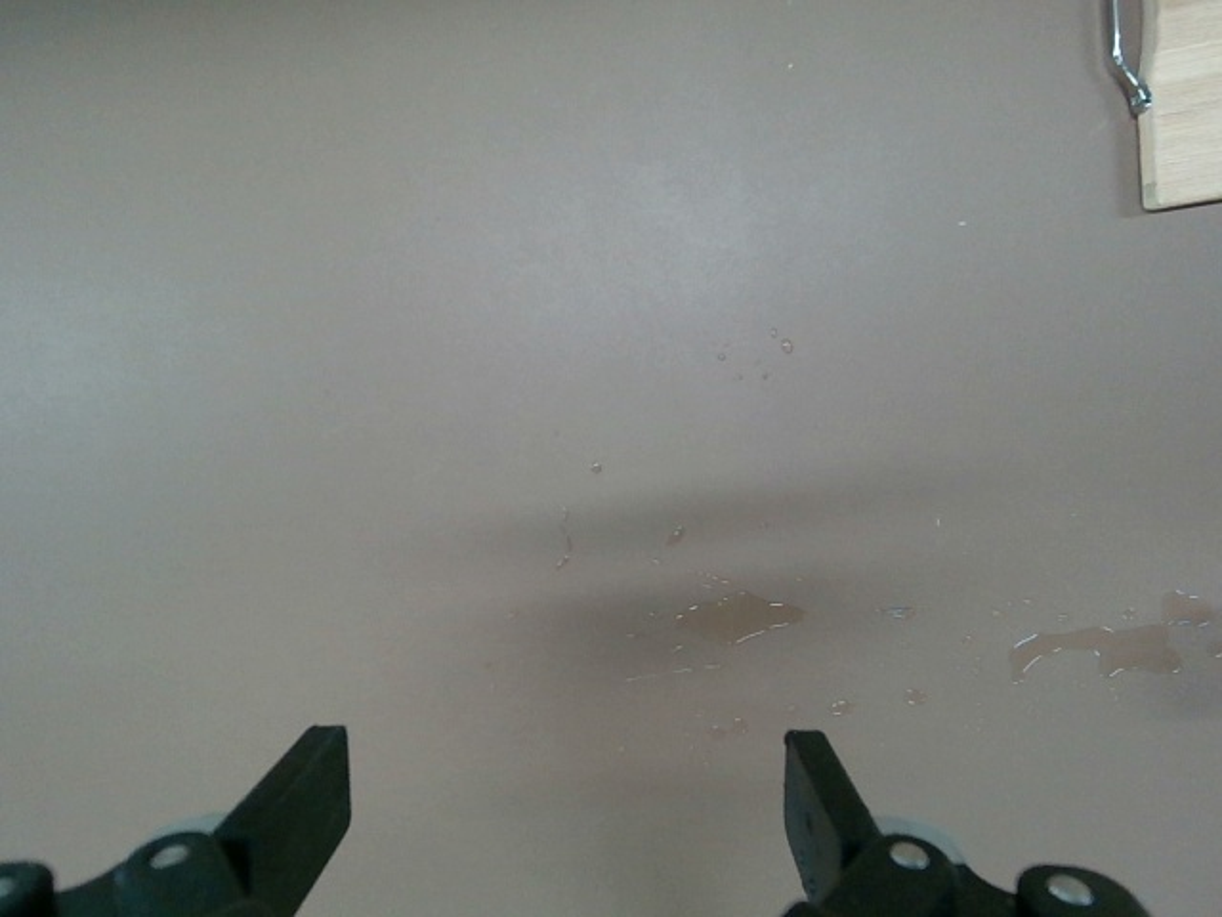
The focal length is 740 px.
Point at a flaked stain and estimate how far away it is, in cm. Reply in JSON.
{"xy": [739, 616], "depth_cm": 54.0}
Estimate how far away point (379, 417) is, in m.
0.54
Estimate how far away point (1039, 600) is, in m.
0.52
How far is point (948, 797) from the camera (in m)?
0.55
